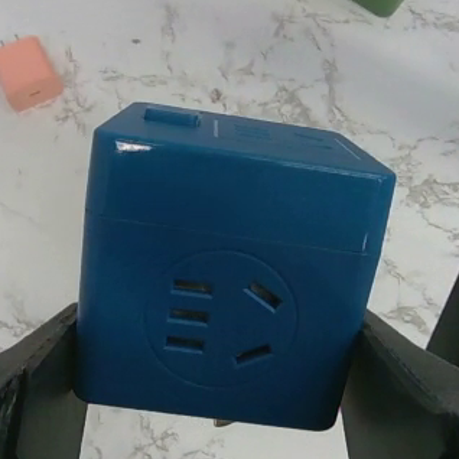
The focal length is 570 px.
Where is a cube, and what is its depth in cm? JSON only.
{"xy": [231, 246], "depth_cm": 11.0}
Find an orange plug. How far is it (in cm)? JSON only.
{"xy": [29, 80], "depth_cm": 42.2}
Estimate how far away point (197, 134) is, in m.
0.115
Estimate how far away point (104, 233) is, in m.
0.109
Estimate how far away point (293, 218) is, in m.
0.109
